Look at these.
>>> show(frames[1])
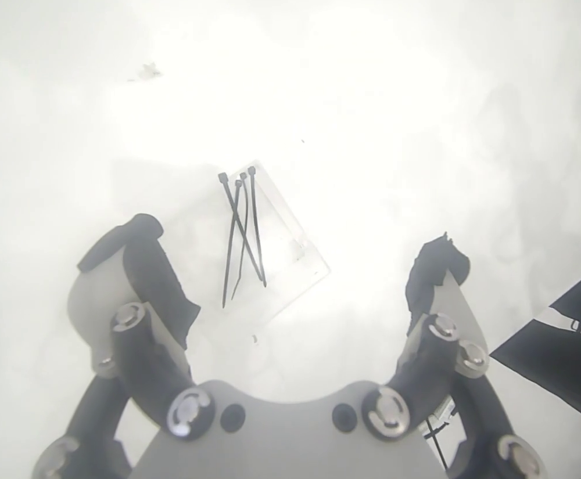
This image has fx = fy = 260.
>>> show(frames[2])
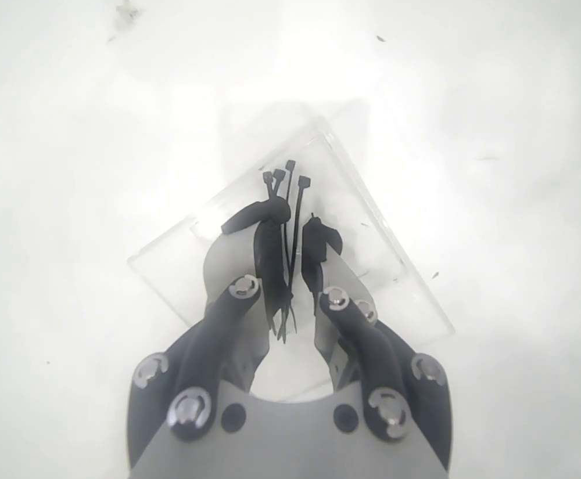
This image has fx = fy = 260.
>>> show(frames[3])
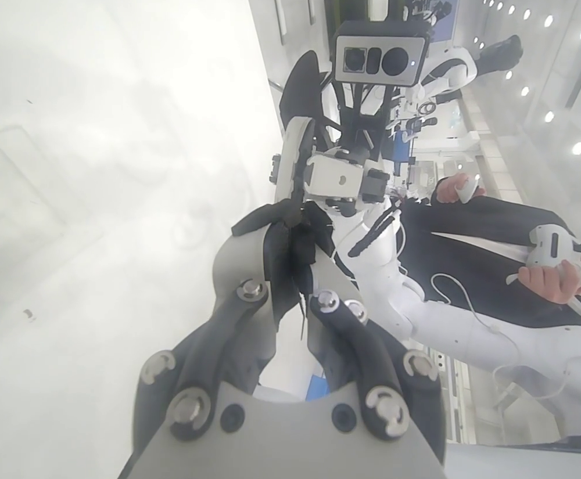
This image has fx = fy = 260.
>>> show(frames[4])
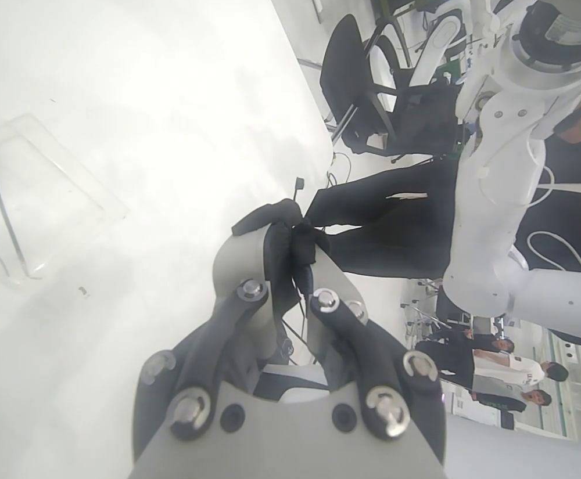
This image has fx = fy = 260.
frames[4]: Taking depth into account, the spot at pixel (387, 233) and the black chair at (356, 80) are 722 mm apart.
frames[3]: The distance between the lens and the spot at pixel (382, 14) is 1931 mm.
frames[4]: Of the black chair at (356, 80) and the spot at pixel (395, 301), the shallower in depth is the black chair at (356, 80).
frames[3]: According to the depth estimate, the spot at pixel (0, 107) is 190 mm from the camera.
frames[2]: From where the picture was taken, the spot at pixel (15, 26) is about 118 mm away.
